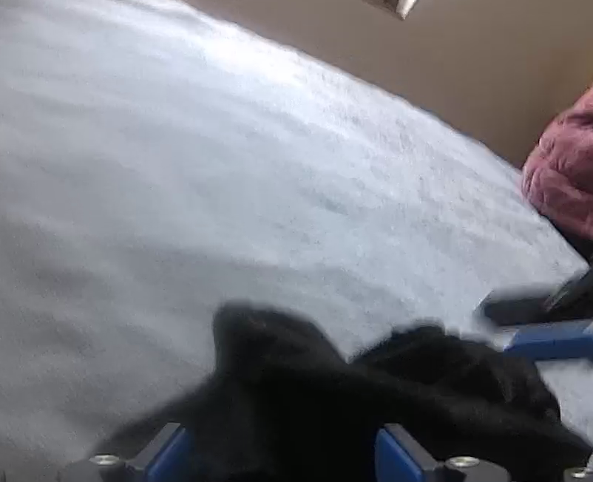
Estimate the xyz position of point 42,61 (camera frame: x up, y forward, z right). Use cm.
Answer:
(18.1, 48.4, -24.4)

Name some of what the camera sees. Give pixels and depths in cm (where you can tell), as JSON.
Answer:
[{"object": "black fuzzy garment", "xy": [353, 391]}, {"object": "grey bed", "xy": [56, 171], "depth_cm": 35.5}]

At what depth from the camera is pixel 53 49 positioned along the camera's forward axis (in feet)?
1.713

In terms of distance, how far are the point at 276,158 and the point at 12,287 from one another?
0.324 metres

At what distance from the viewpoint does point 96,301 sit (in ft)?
0.918

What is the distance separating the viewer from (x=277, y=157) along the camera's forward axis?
1.790 ft

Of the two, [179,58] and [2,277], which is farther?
[179,58]

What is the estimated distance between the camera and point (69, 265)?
11.50 inches

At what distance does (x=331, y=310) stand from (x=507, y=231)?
0.459 meters

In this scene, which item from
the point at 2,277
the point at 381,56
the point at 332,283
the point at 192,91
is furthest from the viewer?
the point at 381,56

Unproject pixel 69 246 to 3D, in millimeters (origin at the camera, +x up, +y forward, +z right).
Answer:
(-1, 304, -131)

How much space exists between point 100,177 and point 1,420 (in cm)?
20.9

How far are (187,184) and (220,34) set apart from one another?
1.682 feet

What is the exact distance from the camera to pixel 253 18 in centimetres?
153.1

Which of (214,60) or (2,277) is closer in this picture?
(2,277)

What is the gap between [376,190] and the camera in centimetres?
60.9

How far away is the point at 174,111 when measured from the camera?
522mm

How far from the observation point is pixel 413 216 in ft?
1.963
